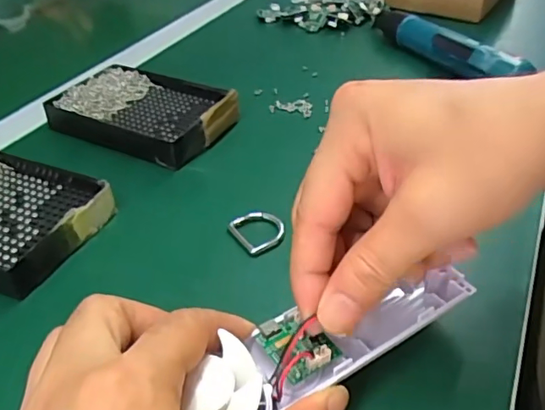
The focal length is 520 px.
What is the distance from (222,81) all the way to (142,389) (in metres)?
0.41

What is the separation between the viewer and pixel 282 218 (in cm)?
35.0

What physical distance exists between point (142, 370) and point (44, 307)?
0.491 feet

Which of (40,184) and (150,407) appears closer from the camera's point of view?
(150,407)

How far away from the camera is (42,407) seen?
169 millimetres

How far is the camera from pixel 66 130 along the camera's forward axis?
1.414ft

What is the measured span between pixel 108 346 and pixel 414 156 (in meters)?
0.13

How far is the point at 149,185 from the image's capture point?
380mm

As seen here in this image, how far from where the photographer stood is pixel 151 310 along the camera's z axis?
228mm

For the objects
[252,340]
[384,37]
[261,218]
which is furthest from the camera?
[384,37]

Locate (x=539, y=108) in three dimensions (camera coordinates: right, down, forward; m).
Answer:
(0.096, -0.035, 0.189)

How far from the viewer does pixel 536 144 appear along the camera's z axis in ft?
0.61

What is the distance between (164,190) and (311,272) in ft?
0.62

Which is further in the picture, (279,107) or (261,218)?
(279,107)

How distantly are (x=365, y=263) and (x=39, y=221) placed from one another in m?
0.22

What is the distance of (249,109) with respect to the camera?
47.1 centimetres

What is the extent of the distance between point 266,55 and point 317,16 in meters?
0.09

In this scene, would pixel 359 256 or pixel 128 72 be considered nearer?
pixel 359 256

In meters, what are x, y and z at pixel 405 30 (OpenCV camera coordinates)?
(0.139, -0.182, 0.546)

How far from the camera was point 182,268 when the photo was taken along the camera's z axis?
32.5cm

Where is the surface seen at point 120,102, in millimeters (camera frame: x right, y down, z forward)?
(-128, -86, 443)

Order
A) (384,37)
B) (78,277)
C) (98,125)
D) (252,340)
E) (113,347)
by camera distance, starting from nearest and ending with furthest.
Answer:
(113,347) < (252,340) < (78,277) < (98,125) < (384,37)

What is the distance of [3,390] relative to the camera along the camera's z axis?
0.25 meters
